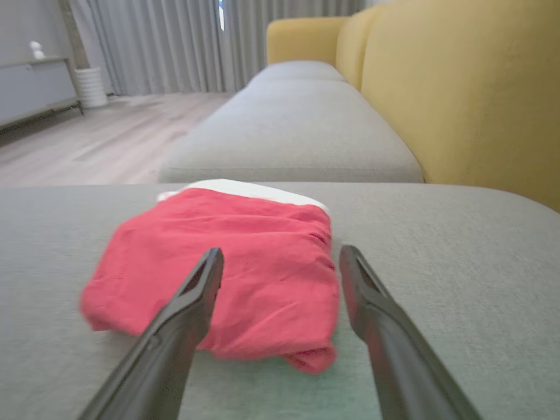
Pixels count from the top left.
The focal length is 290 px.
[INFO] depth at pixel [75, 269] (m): 0.24
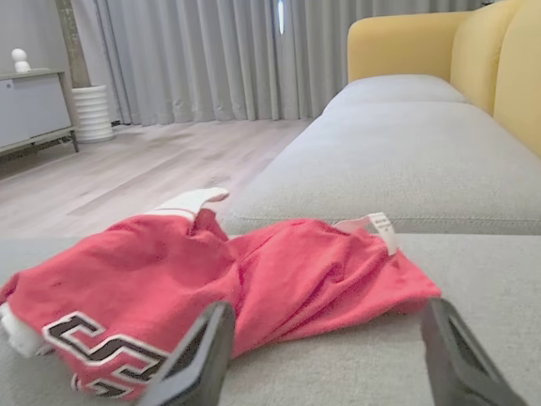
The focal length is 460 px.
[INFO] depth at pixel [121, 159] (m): 2.87
